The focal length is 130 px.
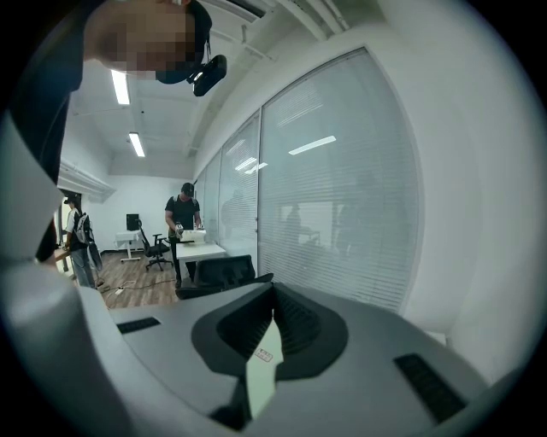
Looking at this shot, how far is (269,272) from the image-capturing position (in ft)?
3.42

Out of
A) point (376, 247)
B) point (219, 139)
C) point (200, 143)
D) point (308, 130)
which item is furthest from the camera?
point (200, 143)

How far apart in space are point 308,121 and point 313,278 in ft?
3.36

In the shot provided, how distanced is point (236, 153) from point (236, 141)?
0.20 metres

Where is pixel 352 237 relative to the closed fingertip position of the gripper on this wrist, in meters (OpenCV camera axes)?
(0.382, 0.041, 0.467)

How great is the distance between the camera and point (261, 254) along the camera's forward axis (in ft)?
3.69

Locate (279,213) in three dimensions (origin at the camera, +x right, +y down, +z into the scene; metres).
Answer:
(0.022, -0.036, 0.950)

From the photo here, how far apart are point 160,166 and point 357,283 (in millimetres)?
5358

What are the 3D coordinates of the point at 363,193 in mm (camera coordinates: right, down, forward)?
(410, -119, 528)

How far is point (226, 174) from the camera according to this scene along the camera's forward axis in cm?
172.2

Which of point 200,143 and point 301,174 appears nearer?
point 301,174

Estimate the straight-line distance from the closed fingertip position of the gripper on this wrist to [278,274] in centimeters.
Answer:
94.0

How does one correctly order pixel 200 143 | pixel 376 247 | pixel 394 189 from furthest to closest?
pixel 200 143 > pixel 376 247 > pixel 394 189

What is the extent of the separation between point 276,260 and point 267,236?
206mm

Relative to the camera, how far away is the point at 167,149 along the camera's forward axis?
3272 mm

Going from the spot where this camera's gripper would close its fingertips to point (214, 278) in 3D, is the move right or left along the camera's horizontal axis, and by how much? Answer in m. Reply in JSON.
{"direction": "left", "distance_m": 0.317}

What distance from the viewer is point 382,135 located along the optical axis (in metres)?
0.43

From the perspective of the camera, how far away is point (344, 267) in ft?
1.96

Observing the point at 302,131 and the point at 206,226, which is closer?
the point at 302,131

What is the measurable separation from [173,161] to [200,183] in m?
1.73

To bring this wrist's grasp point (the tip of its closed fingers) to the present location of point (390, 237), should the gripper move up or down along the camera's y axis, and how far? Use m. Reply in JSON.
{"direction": "down", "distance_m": 0.029}

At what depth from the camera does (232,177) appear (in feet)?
5.16

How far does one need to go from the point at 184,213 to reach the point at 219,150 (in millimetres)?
1243

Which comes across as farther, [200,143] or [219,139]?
[200,143]

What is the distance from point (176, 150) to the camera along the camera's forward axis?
3.46 m

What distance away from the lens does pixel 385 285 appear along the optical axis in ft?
1.44

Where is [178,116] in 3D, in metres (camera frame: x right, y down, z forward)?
(-2.413, -2.526, 2.194)
